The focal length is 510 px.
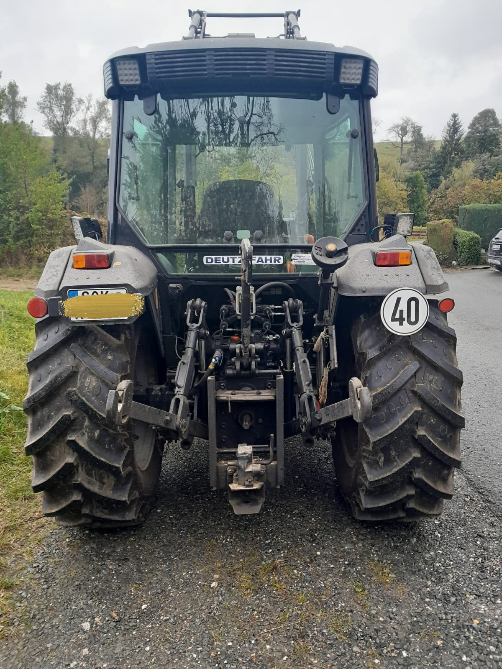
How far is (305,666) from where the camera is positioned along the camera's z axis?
1.97 meters

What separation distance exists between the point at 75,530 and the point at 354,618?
5.34ft

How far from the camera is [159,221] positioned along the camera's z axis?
3154 mm

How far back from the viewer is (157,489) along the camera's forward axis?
3.38 m

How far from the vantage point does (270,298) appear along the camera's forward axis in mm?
3330

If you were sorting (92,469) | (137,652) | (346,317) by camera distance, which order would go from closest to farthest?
1. (137,652)
2. (92,469)
3. (346,317)

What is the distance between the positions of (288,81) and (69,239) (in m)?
19.8

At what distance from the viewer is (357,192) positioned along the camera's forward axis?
3.23 metres

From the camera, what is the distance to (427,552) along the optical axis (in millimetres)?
2674

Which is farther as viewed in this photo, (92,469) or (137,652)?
(92,469)

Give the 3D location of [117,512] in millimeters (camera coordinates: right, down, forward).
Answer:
(-704, 938, 2684)

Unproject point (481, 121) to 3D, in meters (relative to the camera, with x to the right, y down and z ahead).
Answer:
(21.16, -19.61, 46.84)

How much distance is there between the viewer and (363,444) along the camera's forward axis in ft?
8.66

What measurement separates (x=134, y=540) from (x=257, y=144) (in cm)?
242

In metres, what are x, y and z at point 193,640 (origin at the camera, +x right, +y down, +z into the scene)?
(-0.24, 1.27, 2.11)

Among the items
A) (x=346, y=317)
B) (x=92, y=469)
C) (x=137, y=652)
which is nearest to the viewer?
(x=137, y=652)

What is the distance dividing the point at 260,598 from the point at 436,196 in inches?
1339

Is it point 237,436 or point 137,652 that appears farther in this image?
point 237,436

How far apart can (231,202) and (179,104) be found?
657mm

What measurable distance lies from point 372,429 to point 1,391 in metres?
3.55

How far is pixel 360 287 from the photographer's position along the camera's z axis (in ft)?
8.50

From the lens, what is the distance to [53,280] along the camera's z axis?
260 cm

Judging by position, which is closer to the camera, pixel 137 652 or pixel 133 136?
pixel 137 652
